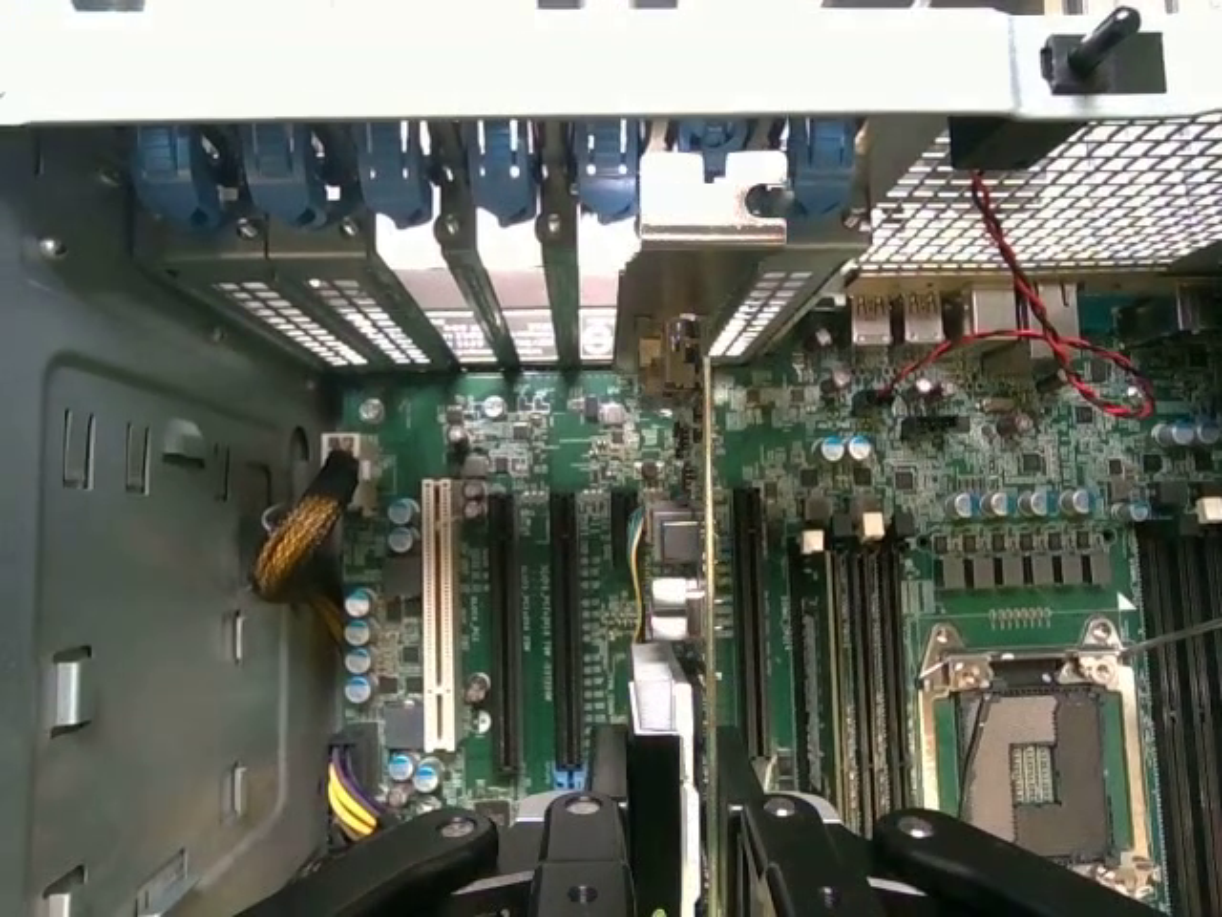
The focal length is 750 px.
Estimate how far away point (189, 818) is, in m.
0.17
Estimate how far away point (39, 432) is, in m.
0.12
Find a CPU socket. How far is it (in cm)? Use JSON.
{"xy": [1033, 746], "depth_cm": 25.2}
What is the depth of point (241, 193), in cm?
14.6
